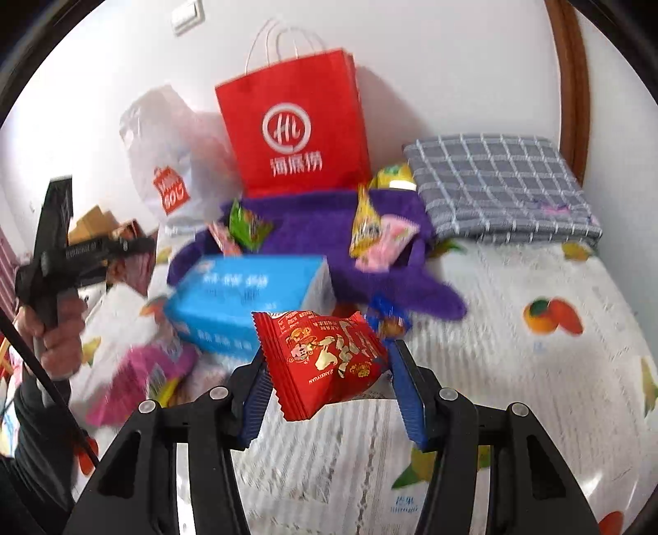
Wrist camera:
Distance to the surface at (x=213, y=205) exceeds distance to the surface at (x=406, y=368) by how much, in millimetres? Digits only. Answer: 352
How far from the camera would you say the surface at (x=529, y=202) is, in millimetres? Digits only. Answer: 294
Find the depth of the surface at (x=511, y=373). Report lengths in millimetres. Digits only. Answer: 159
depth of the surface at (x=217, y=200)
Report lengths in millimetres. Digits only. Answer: 443
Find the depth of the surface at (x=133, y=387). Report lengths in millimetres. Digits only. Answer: 140
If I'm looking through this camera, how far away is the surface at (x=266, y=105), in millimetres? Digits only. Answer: 326
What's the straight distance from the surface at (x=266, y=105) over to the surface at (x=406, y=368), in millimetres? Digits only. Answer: 413
